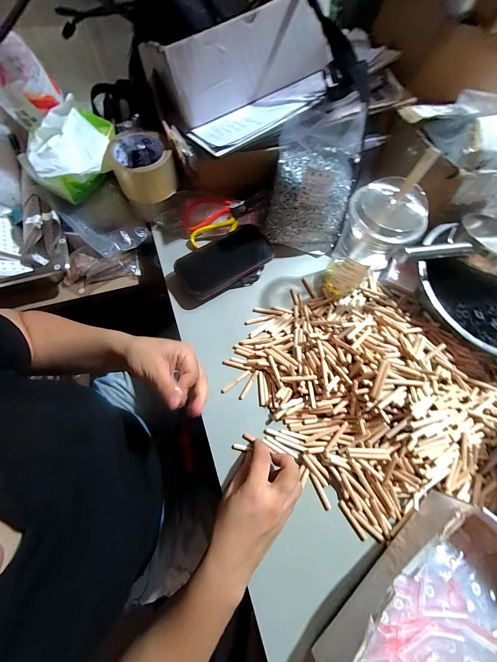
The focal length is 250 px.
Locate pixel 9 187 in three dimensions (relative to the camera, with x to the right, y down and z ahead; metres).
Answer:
(-0.429, -0.255, 0.455)

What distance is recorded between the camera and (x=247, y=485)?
276 mm

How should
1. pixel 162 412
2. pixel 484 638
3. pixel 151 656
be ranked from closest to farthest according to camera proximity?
pixel 151 656 → pixel 484 638 → pixel 162 412

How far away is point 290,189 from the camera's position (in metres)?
0.388

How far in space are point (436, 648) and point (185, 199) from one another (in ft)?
2.222

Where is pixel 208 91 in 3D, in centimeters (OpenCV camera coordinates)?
(-5.9, -35.2, 38.0)

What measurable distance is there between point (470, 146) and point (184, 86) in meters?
0.398

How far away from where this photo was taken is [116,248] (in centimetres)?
43.9

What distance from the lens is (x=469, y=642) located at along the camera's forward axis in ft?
0.872

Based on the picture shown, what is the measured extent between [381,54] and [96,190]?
491mm

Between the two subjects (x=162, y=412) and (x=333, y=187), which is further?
(x=162, y=412)

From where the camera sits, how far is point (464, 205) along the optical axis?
407 mm

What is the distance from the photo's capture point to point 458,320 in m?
0.366

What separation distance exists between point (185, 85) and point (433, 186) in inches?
15.41

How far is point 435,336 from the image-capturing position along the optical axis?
1.262 feet

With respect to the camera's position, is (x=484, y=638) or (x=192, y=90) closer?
(x=484, y=638)

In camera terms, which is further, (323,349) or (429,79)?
(429,79)

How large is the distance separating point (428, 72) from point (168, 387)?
1.981ft

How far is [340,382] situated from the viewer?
13.47 inches

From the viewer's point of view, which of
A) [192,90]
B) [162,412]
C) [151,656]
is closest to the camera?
[151,656]

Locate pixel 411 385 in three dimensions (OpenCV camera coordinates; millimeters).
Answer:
(206, 70, 319)

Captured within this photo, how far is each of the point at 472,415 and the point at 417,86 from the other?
0.519m

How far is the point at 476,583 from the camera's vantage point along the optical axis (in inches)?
11.11
